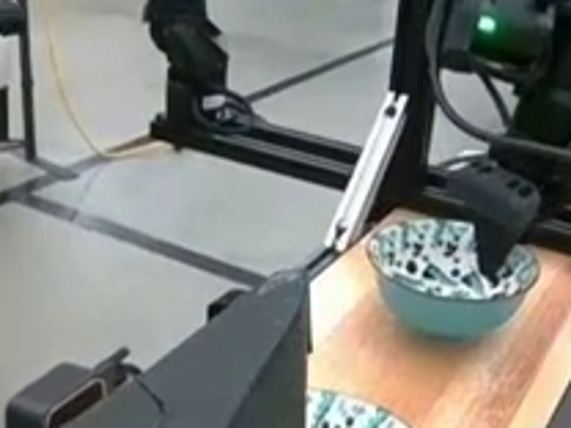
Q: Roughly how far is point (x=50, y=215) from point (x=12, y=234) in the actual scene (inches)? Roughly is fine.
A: 6
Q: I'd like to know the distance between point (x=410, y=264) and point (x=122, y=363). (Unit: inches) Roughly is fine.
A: 9
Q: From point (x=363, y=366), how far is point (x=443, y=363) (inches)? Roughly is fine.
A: 2
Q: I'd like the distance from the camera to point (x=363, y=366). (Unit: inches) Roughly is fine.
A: 23
